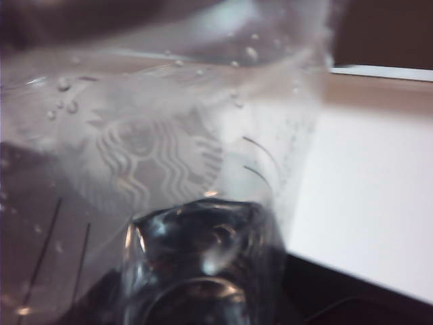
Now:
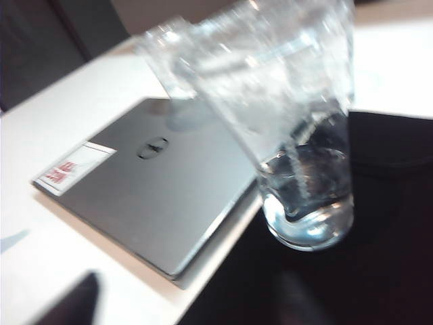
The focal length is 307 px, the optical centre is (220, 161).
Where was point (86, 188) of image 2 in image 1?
out of view
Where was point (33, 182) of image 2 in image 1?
out of view
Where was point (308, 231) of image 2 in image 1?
out of view
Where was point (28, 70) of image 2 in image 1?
out of view
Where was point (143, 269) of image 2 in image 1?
out of view
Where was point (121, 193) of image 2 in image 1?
out of view
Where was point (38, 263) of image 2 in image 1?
out of view
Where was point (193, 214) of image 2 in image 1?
out of view
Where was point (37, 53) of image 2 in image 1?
out of view
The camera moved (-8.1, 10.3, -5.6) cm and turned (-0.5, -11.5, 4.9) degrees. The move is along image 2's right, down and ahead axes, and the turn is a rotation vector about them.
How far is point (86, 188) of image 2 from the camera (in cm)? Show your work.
In image 1: out of view, so can't triangulate
Depth by eye ≈ 36.9 cm
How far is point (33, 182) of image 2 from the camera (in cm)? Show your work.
In image 1: out of view, so can't triangulate
Depth by eye ≈ 43.7 cm
